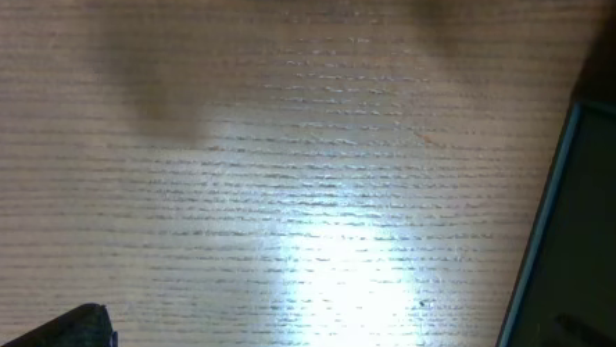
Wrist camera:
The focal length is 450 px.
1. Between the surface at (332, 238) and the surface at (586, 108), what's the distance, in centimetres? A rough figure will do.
9 centimetres
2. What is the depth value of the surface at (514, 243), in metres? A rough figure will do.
0.16 metres
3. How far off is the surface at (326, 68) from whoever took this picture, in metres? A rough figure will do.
0.14 metres
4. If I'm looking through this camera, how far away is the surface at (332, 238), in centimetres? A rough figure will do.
16 centimetres
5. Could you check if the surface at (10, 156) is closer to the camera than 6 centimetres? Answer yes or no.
no
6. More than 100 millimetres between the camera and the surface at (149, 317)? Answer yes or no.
yes
